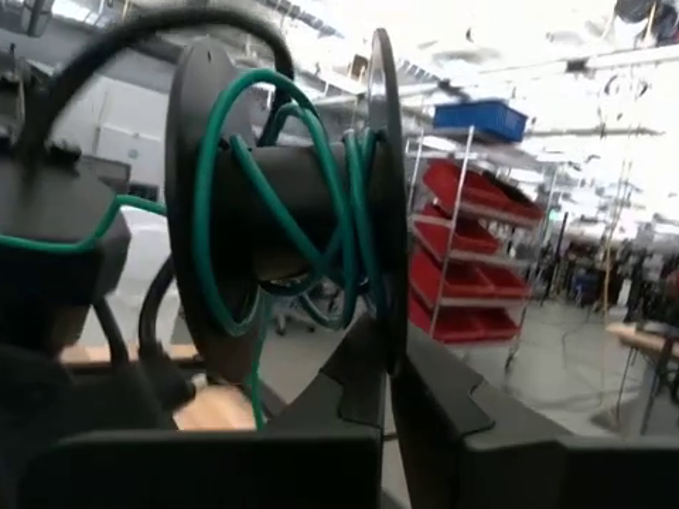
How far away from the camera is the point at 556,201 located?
5.19 meters

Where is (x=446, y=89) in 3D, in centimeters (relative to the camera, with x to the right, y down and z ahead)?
(110.3, -170.0, 470.2)

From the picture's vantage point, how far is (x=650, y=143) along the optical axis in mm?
4669

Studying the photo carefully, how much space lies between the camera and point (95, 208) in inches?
6.80

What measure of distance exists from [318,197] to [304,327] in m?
3.85

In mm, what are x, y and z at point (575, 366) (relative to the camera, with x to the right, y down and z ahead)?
(2141, 1023, 4102)

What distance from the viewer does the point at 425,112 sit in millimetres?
4886

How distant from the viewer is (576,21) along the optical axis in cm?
371.7

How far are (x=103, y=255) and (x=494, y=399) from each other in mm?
147

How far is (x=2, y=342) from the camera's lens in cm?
15.6

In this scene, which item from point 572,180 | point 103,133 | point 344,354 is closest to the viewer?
point 344,354

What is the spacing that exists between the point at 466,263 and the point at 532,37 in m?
2.27

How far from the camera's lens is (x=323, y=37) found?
15.086ft

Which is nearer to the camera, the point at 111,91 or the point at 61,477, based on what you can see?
the point at 61,477

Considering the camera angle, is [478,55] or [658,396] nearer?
[658,396]

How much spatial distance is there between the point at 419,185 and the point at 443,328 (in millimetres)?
1056

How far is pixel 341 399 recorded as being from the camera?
0.214 ft

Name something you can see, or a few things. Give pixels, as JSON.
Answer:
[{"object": "black spool", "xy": [293, 212]}]
